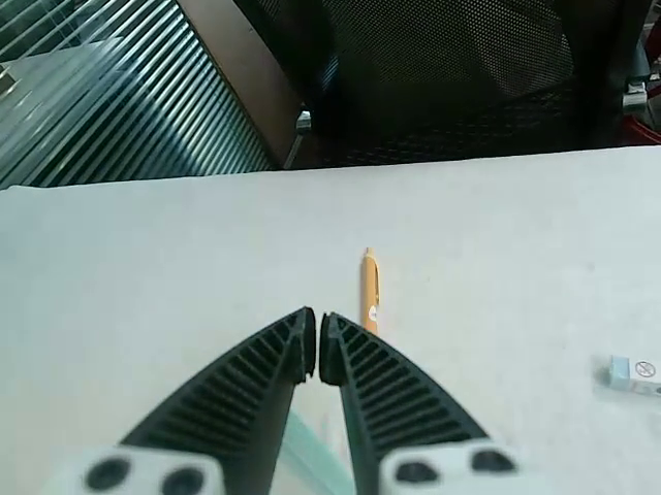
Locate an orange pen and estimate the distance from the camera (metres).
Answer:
(370, 290), 0.380 metres

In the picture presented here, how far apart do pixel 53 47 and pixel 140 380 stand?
0.712 meters

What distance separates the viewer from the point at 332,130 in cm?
73.8

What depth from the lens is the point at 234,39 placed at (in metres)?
1.115

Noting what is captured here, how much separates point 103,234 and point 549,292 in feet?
1.531

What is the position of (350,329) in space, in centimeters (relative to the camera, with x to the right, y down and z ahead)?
(0.3, 2.3, 12.9)

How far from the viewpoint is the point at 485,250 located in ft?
1.251

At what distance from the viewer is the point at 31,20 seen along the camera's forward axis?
30.62 inches

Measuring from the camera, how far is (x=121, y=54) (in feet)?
3.079

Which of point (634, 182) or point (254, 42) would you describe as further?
point (254, 42)

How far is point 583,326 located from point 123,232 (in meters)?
0.464

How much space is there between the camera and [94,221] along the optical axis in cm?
55.6

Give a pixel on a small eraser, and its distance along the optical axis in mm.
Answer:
(632, 373), 277 mm

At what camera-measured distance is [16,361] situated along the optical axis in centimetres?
44.3

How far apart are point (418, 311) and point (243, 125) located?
1.031 m

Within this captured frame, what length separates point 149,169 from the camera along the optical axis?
1.006 m

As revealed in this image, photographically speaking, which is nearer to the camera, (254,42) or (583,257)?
(583,257)

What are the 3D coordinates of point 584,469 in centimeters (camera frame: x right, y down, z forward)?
(13.9, 12.7, 26.7)

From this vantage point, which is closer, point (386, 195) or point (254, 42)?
point (386, 195)
